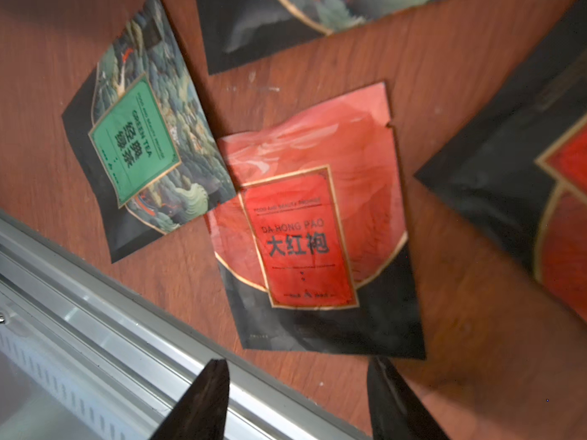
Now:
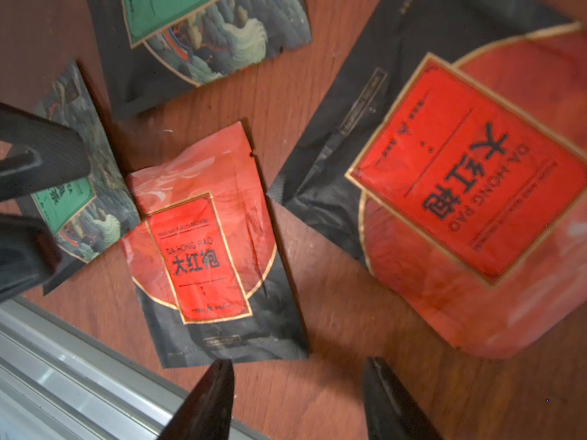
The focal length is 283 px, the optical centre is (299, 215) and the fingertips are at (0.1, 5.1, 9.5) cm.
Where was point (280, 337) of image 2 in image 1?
[390, 333]
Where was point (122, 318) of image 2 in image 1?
[195, 292]
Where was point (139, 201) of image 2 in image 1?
[233, 171]
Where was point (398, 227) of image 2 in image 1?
out of view
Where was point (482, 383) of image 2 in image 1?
out of view
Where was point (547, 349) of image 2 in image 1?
out of view
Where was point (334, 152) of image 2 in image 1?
[520, 130]
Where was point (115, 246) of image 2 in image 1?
[198, 219]
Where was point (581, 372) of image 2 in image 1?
out of view
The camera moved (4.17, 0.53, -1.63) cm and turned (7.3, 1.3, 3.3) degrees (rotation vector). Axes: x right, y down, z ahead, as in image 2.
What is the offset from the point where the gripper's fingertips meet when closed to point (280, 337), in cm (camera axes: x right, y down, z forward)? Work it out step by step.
In image 1: (390, 333)
Lens distortion: small
With the camera's turn undone = (390, 333) rotated by (-7.3, -1.3, -3.3) degrees = (397, 371)
Shift in x = 397 - 280 = 117 px
Pixels from centre = 397 - 299 = 98 px
Depth = (focal length * move right - pixels from centre * move ahead) / shift = (283 * 4.17 - 98 * (-1.63)) / 117 = (1180.11 - (-159.74)) / 117 = 1339.85 / 117 = 11.5 cm
Right of the camera: about -0.8 cm
Down from the camera: about 4.6 cm
From the fingertips = (right, down, depth) - fingertips = (-0.8, 4.6, 11.5) - (0.1, 5.1, 9.5) = (-0.9, -0.5, 2.0) cm
Between the fingers? no
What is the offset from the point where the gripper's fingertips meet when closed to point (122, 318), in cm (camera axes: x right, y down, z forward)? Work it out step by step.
In image 1: (195, 292)
Lens distortion: small
With the camera's turn undone = (195, 292) rotated by (-7.3, -1.3, -3.3) degrees = (189, 340)
Shift in x = 189 - 122 = 67 px
Pixels from centre = 189 - 299 = -110 px
Depth = (focal length * move right - pixels from centre * move ahead) / shift = (283 * 4.17 - (-110) * (-1.63)) / 67 = (1180.11 - 179.3) / 67 = 1000.81 / 67 = 14.9 cm
Right of the camera: about -9.3 cm
Down from the camera: about 5.1 cm
From the fingertips = (right, down, depth) - fingertips = (-9.3, 5.1, 14.9) - (0.1, 5.1, 9.5) = (-9.4, 0.0, 5.4) cm
Between the fingers? no
